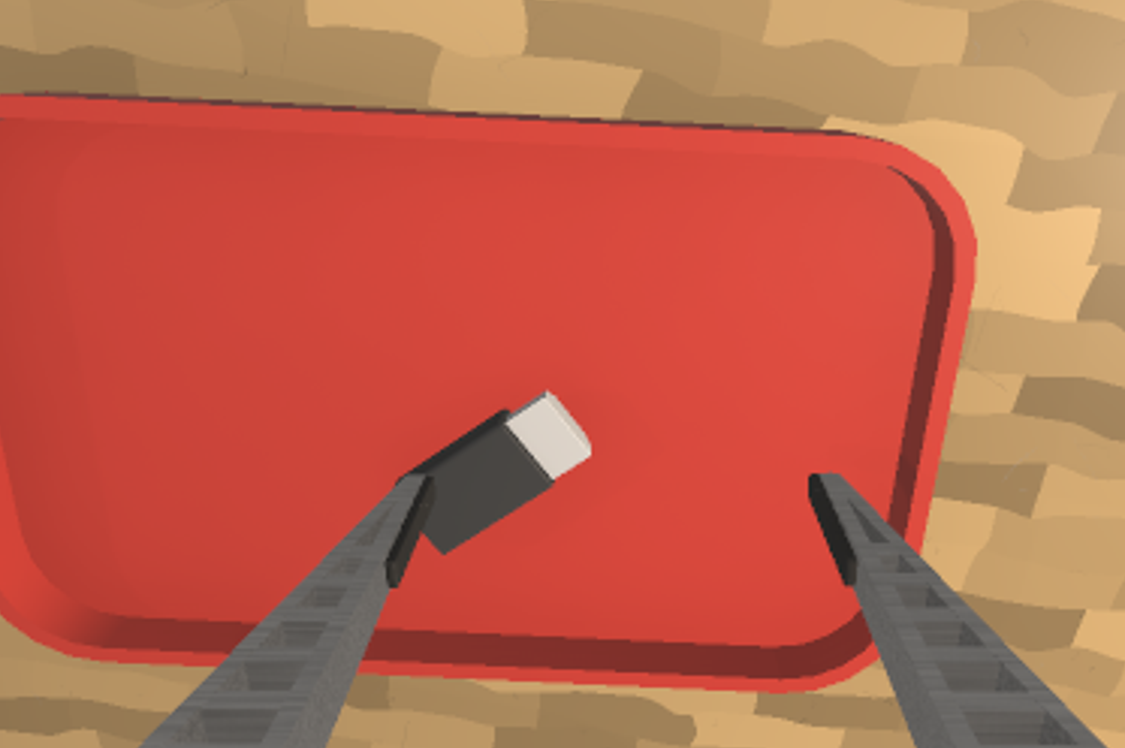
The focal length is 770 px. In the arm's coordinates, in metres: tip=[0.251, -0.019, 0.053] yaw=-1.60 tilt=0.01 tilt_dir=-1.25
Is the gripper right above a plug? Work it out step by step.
Plug: pixel (499, 469)
Going straight down, the gripper lands at: (620, 399)
Offset right in the picture: about -0.032 m
Offset up in the picture: about -0.015 m
Picture right, in the arm's axes = (cos(yaw), sin(yaw)) = (cos(-1.60), sin(-1.60)) = (-0.029, -1.000)
Picture up, in the arm's axes = (-sin(yaw), cos(yaw)) = (1.000, -0.029)
Move = offset right * picture right + offset up * picture up = -0.032 * (-0.029, -1.000) + (-0.015) * (1.000, -0.029) = (-0.014, 0.032) m
Target = tip + move = (0.251, -0.019) + (-0.014, 0.032) = (0.237, 0.013) m
Length of the move = sqrt((-0.014)^2 + 0.032^2) = 0.035 m
Lined up (within 0.02 m)? 0.035 >= 0.02, so no
